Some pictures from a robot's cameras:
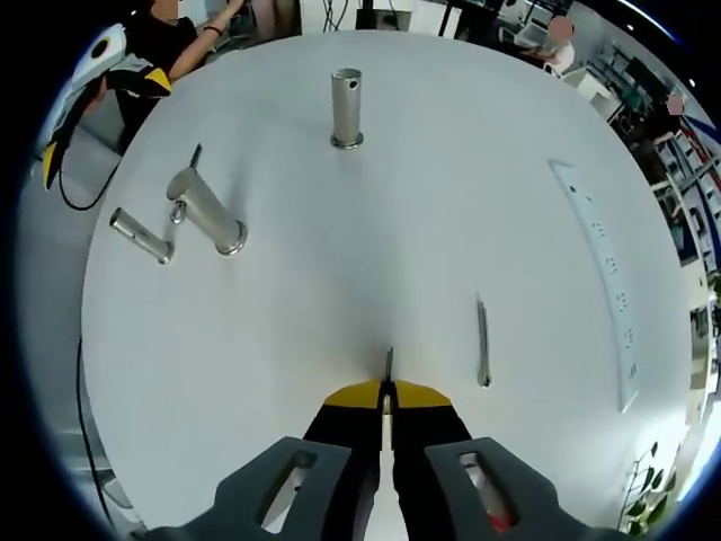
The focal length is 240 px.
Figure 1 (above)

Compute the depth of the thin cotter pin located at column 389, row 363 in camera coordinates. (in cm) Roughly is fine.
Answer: The thin cotter pin located at column 389, row 363 sits about 12 cm away.
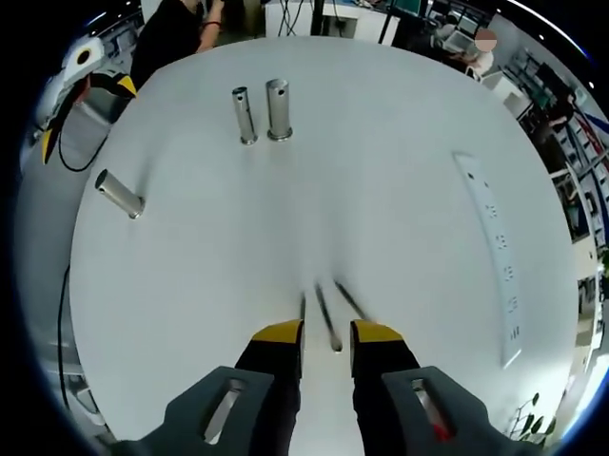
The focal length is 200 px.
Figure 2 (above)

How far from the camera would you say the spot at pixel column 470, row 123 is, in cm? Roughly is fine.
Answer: It's about 25 cm away.
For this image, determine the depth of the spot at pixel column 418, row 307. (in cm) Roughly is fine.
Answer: Its depth is about 14 cm.
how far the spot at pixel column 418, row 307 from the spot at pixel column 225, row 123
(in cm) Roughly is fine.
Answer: Somewhere around 26 cm.
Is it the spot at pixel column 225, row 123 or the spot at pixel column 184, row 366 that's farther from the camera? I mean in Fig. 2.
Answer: I think the spot at pixel column 225, row 123.
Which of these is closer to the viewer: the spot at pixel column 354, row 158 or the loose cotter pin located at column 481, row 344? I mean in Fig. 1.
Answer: The loose cotter pin located at column 481, row 344 sits closer.
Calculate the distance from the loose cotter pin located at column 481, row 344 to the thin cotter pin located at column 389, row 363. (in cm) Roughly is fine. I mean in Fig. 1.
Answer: Best guess: 6 cm.
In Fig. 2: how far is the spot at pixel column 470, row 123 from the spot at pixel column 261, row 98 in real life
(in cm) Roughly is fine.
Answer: My estimate is 35 cm.
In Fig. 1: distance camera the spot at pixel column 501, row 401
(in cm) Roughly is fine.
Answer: Looks like 12 cm.
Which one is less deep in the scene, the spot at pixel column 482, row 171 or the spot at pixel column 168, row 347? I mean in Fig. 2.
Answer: The spot at pixel column 168, row 347, I think.
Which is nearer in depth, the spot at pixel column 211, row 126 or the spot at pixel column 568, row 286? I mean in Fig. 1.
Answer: Going with the spot at pixel column 568, row 286.
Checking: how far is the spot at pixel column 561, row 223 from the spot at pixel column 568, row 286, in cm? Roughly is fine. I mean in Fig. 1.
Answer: It comes to 6 cm.
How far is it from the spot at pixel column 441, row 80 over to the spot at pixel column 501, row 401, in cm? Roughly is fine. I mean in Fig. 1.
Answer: Looks like 35 cm.
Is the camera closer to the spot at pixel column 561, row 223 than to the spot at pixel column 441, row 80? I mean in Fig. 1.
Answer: Yes.
